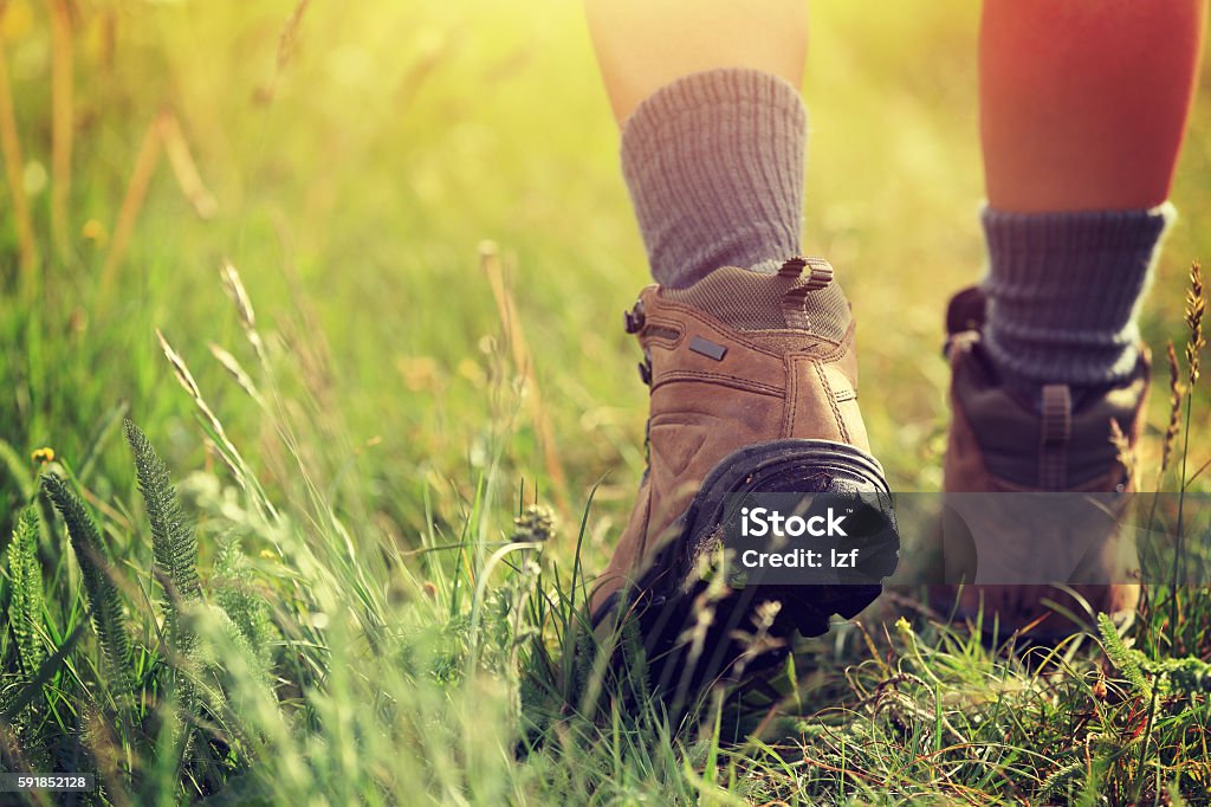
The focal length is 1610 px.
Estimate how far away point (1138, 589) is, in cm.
89.0
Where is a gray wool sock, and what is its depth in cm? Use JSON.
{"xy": [721, 180], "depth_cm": 86.2}
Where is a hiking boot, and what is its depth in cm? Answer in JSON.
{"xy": [734, 447], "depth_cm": 79.0}
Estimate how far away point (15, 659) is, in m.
0.779
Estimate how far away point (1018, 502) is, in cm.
92.7
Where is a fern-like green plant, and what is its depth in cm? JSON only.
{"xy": [167, 535], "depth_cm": 72.0}
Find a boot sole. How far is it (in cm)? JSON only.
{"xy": [745, 604], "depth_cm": 74.8}
